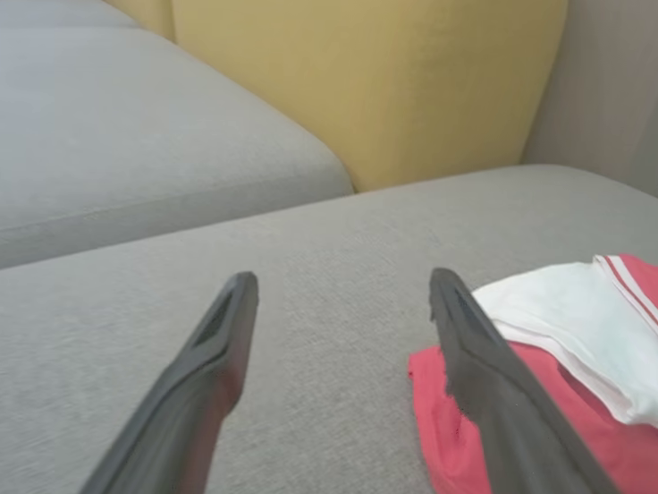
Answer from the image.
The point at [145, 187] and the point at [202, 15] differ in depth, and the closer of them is the point at [145, 187].
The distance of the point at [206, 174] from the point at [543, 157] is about 58 cm.
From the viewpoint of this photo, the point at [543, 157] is 76 cm away.
